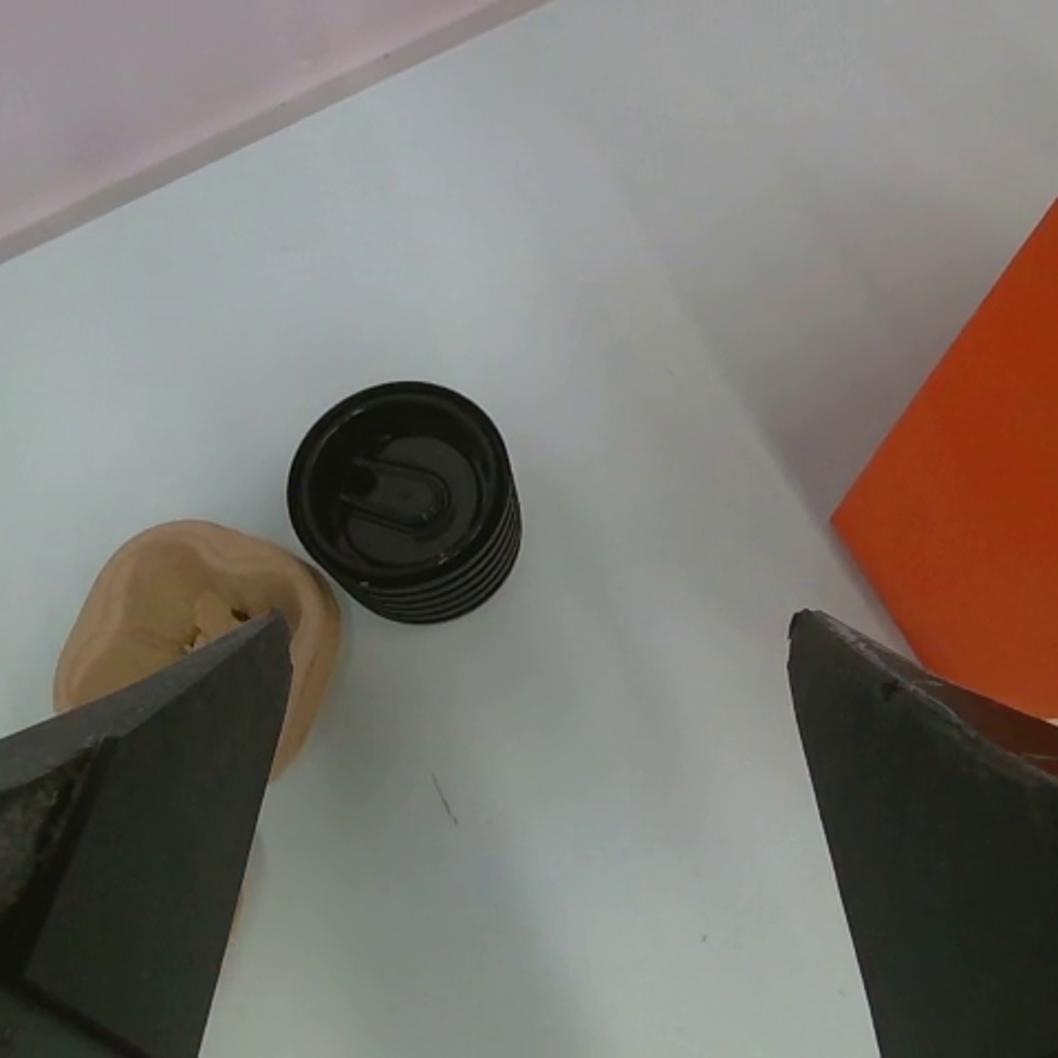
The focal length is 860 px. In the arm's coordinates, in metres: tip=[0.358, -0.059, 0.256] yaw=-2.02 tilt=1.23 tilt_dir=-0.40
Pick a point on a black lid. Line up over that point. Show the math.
Black lid: pixel (402, 501)
Where the gripper would land: (617, 759)
Offset right in the image ≈ -0.082 m
Offset up in the image ≈ 0.100 m
Image right, in the arm's axes = (cos(yaw), sin(yaw)) = (cos(-2.02), sin(-2.02)) = (-0.434, -0.901)
Image up, in the arm's axes = (-sin(yaw), cos(yaw)) = (0.901, -0.434)
Move = offset right × image right + offset up × image up = -0.082 × (-0.434, -0.901) + 0.100 × (0.901, -0.434) = (0.126, 0.030) m
New position = tip + move = (0.358, -0.059) + (0.126, 0.030) = (0.484, -0.029) m
Length of the move = √(0.126² + 0.030²) = 0.130 m
Already lined up (within 0.02 m)? 0.130 ≥ 0.02, so no
